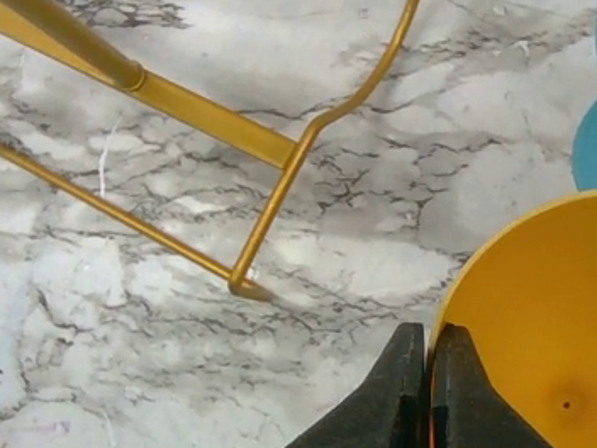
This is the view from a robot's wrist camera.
- Estimate depth: point column 555, row 238. (Unit: centimeters) Round it. Answer in JSON.
- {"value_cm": 15}
- What's the distance to point column 302, row 348 from the camera position? (Unit: centimeters) Round it. Answer in JSON.
- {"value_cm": 31}
- How far into the scene is point column 355, row 258, counting from the camera? (Unit: centimeters) Round it. Answer in JSON.
- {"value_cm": 31}
- What's the length of the vector from point column 302, row 348 to point column 548, row 109? (Unit: centimeters) Round it. Answer in JSON.
- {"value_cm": 14}
- Let me know the depth of point column 548, row 109. (Unit: centimeters) Round it. Answer in JSON.
- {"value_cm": 30}
- how far away is point column 95, row 350 from the camera in this shot
(Unit: centimeters) Round it. Answer in JSON.
- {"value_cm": 34}
